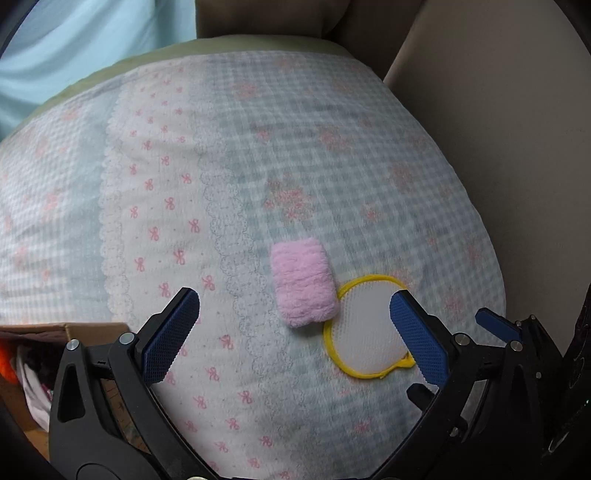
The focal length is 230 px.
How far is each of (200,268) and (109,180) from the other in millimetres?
178

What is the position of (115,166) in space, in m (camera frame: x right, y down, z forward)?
(-0.241, -0.080, 0.222)

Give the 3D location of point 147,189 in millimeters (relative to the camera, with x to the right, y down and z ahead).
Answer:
(-174, -44, 222)

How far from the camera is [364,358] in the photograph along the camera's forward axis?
0.189 meters

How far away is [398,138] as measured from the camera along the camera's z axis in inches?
12.81

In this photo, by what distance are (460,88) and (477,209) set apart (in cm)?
29.9

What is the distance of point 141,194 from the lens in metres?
0.219

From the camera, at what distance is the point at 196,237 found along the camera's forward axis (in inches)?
8.57

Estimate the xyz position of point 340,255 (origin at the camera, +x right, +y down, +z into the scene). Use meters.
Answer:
(0.046, 0.030, 0.236)

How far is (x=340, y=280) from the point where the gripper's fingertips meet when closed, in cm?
10.7

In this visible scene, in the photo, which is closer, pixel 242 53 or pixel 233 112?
pixel 233 112

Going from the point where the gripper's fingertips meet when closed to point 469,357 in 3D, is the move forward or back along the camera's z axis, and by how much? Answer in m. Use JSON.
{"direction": "back", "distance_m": 0.079}

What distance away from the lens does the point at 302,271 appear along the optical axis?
189 mm

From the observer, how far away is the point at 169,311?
0.276 ft

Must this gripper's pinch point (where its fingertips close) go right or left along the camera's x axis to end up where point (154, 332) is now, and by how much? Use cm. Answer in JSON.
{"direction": "left", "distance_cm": 5.6}

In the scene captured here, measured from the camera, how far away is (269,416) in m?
0.165

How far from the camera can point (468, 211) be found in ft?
0.966

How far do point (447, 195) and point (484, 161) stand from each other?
0.230m

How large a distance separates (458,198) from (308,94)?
0.297 m

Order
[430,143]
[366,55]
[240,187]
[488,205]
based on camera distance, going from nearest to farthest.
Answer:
1. [240,187]
2. [430,143]
3. [488,205]
4. [366,55]

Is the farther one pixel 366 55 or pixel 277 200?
pixel 366 55

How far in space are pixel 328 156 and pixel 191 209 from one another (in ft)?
0.587

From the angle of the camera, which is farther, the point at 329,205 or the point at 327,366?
the point at 329,205

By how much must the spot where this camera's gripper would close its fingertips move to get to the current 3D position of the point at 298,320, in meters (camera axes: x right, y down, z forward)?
(0.002, 0.044, 0.048)

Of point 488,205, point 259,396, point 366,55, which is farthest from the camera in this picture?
point 366,55

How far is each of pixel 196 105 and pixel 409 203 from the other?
33.3 centimetres

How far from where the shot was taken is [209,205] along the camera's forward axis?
0.231 meters
